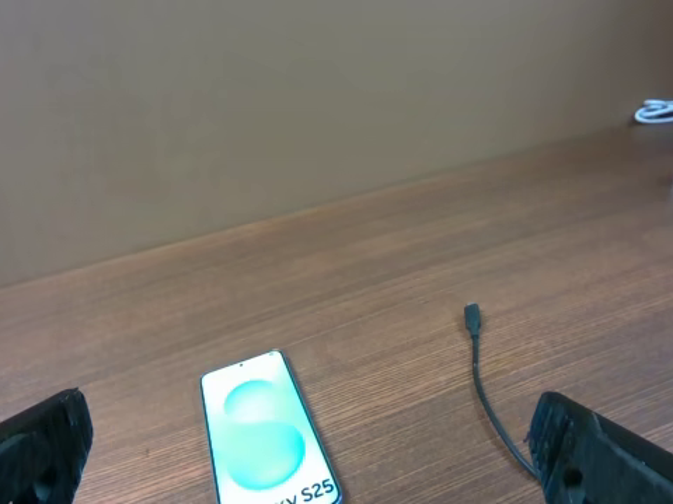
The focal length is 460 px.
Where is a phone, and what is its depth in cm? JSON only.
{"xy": [268, 455], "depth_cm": 28.8}
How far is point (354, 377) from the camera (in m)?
0.349
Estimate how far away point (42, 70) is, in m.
0.485
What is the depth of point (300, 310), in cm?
43.7
